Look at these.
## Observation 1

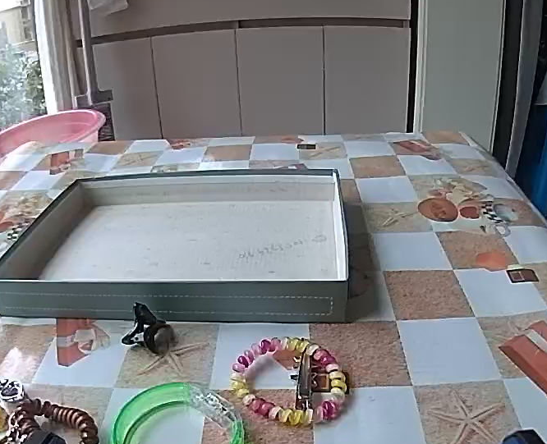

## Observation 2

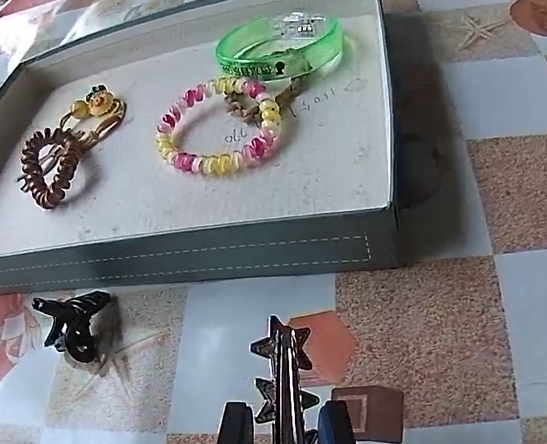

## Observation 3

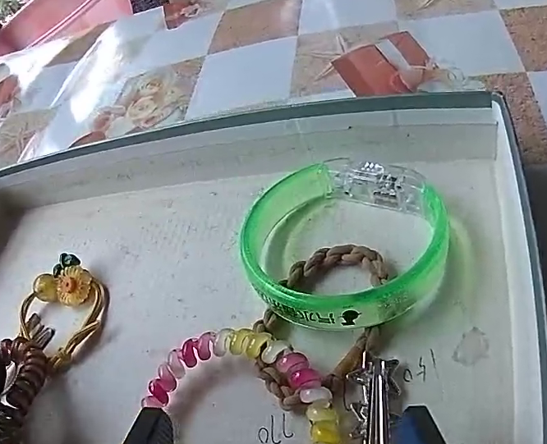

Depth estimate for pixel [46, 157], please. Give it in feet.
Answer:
I'd say 0.8 feet.
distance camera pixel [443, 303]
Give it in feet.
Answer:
That's 0.5 feet.
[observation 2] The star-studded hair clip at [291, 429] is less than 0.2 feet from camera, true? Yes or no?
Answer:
No.
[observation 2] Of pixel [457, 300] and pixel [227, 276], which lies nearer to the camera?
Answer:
That would be pixel [457, 300].
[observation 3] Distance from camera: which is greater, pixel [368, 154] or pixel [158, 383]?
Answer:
Pixel [368, 154], I'd say.
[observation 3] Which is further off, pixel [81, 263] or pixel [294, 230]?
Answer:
Pixel [81, 263] is the more distant one.
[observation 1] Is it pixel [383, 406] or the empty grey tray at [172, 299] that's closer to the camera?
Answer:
Pixel [383, 406] is closer to the camera.
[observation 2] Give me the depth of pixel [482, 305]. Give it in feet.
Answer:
The camera is 0.6 feet from pixel [482, 305].
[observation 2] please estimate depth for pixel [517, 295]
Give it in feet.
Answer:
0.6 feet.
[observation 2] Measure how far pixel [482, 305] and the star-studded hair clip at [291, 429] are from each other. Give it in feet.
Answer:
About 0.3 feet, straight-line.
